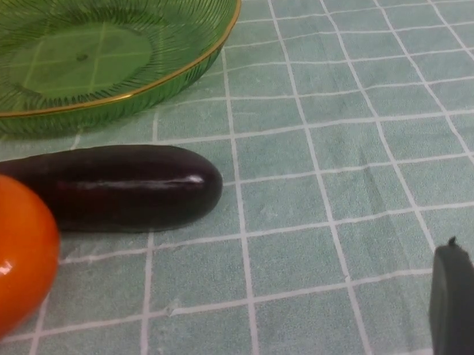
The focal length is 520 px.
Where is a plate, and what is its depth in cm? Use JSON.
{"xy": [78, 51], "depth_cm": 41.9}
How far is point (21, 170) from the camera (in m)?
0.263
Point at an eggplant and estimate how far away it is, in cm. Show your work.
Pixel: (101, 185)
Edges: (88, 148), (88, 232)
Span in pixels = 232 − 148 = 84 px
Physical span ≈ 4.3 cm
Distance = focal length × physical span ÷ span in pixels = 520 × 4.3 ÷ 84 = 26.6 cm
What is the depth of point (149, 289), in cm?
25.4
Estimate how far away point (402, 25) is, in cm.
45.1
